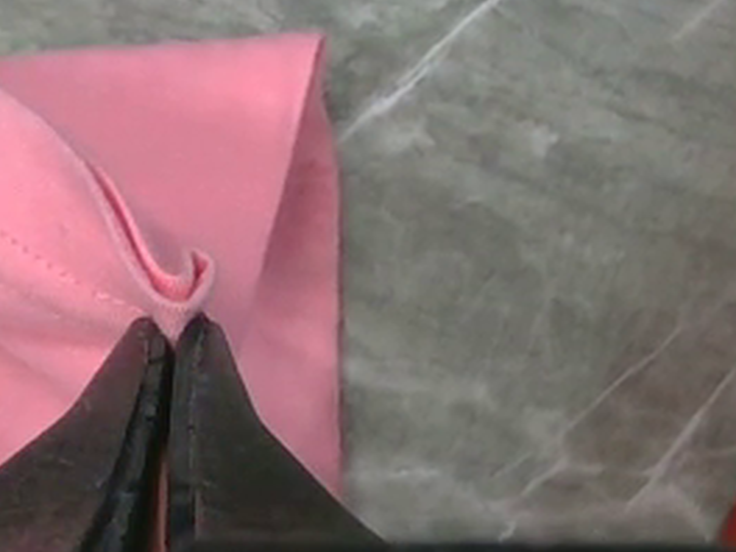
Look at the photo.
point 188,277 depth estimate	0.163 m
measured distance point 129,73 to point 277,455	0.190 m
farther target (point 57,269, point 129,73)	point 129,73
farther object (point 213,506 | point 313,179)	point 313,179
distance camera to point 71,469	0.091 m
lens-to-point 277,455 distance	0.098 m
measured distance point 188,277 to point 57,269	0.022 m
